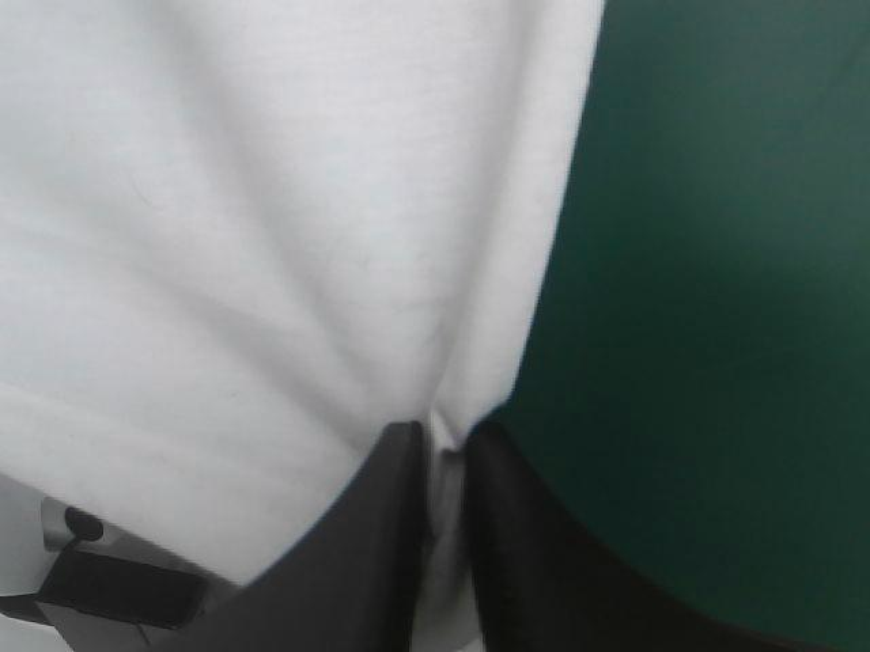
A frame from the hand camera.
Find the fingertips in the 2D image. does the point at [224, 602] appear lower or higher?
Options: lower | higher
lower

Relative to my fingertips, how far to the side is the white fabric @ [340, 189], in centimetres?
2.0 cm left

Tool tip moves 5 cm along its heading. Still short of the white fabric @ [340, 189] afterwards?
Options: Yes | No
No

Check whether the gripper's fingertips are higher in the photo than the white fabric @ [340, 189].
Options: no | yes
no

